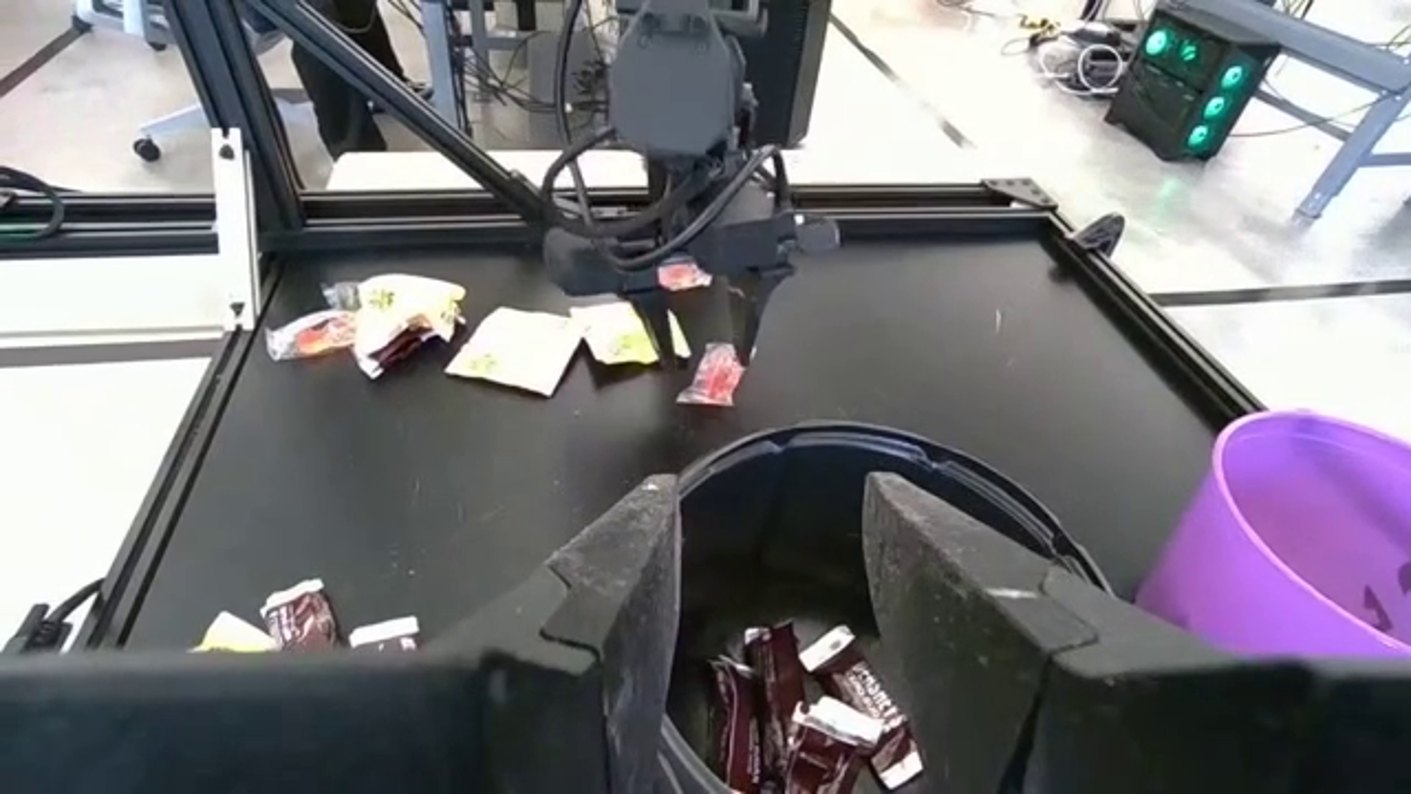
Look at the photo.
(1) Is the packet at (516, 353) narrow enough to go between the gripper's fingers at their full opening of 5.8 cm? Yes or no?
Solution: No.
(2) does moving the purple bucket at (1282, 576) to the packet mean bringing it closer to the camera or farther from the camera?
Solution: Farther.
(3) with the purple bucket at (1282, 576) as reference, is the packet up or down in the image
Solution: Up.
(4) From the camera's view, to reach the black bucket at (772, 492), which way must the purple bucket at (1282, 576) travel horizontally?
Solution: Left.
